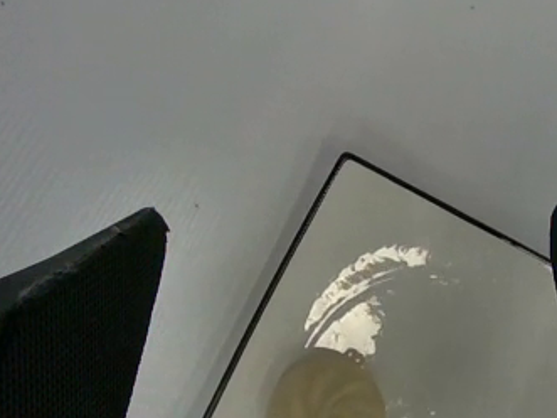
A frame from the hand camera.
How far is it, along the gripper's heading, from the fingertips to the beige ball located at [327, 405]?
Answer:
0.021 meters.
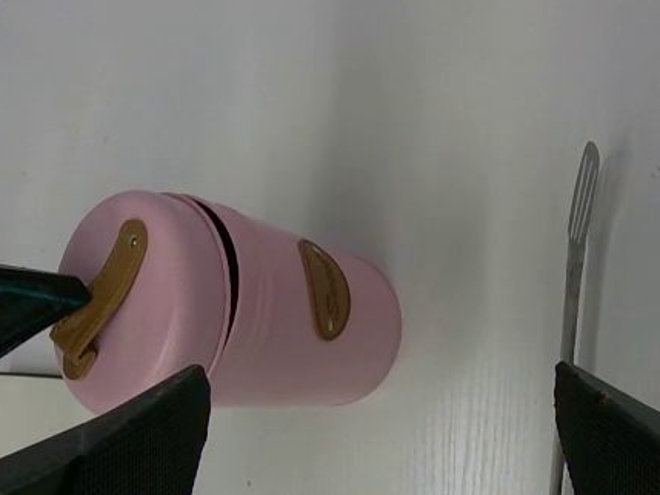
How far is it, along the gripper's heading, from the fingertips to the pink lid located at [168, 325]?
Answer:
0.070 meters.
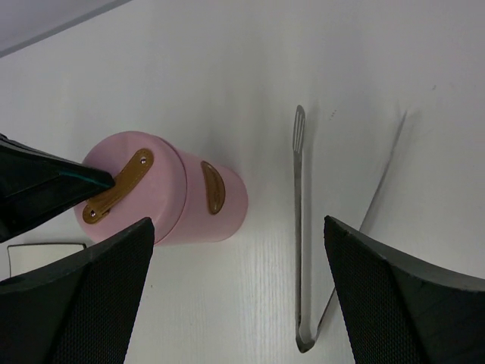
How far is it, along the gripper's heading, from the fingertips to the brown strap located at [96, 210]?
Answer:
0.066 meters.
